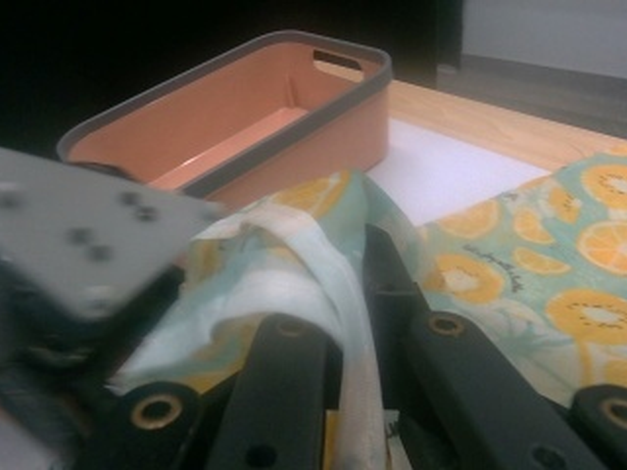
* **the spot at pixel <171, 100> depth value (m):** 0.436
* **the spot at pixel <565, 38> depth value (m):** 1.488
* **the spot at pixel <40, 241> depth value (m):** 0.112
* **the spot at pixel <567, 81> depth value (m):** 1.580
